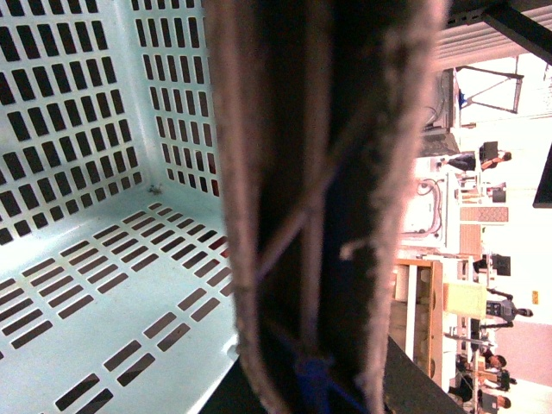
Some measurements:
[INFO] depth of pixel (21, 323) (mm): 235
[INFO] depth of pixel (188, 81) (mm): 271
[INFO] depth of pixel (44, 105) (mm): 255
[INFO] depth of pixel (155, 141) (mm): 327
